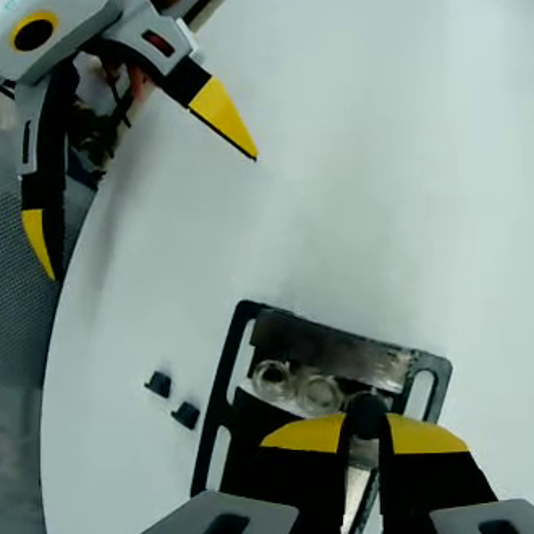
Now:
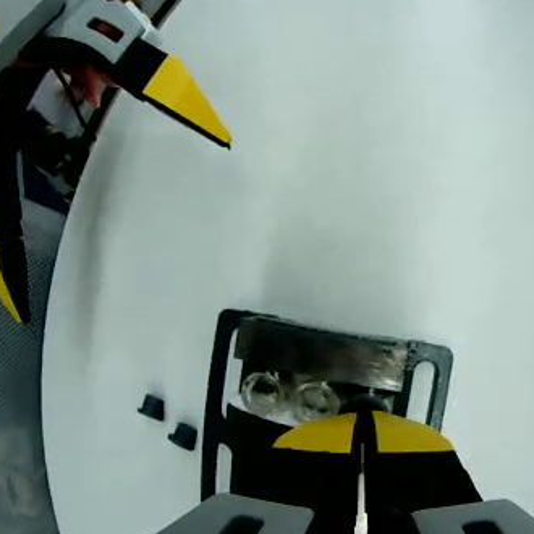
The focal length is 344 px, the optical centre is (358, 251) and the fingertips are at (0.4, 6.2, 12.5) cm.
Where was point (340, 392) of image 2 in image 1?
[344, 388]
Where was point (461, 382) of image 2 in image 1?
[458, 390]
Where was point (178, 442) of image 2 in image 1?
[180, 420]
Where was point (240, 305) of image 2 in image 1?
[257, 297]
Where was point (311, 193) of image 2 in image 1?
[331, 201]
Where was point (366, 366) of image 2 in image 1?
[371, 366]
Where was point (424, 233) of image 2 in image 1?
[436, 248]
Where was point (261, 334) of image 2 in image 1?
[276, 325]
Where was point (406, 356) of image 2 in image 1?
[409, 362]
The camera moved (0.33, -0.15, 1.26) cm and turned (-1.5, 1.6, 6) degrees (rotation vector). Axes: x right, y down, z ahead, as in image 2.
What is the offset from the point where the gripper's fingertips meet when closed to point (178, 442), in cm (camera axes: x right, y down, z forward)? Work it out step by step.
In image 1: (180, 420)
Lens distortion: too large to triangulate
Estimated depth ≈ 16.6 cm
Right of the camera ≈ -11.0 cm
Down from the camera ≈ 11.7 cm
From the fingertips = (right, down, depth) - fingertips = (-11.0, 11.7, 16.6) - (0.4, 6.2, 12.5) = (-11.4, 5.5, 4.1) cm
If I closed now, would that point be between the fingertips? no
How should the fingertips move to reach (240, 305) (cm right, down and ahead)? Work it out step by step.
In image 1: (257, 297)
Lens distortion: too large to triangulate
Estimated depth ≈ 19.7 cm
Right of the camera ≈ -7.1 cm
Down from the camera ≈ 3.2 cm
From the fingertips = (right, down, depth) - fingertips = (-7.1, 3.2, 19.7) - (0.4, 6.2, 12.5) = (-7.5, -3.0, 7.2) cm
If I closed now, would that point be between the fingertips? no
